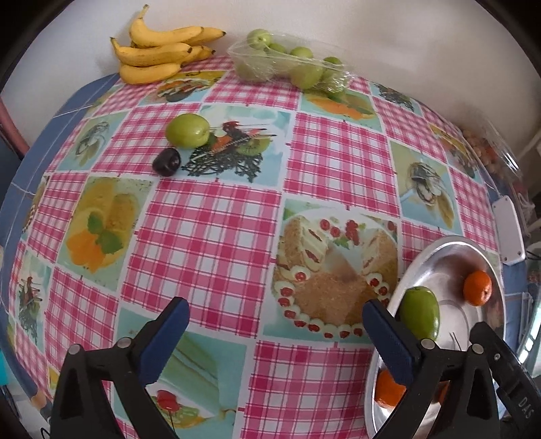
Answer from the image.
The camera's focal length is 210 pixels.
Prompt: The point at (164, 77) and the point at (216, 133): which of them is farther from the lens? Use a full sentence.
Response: Out of the point at (164, 77) and the point at (216, 133), the one further from the camera is the point at (164, 77).

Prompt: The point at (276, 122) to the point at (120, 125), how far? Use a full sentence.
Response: The distance from the point at (276, 122) to the point at (120, 125) is 8.9 inches.

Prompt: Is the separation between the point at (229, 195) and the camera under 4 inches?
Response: No

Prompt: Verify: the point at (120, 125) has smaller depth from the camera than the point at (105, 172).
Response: No

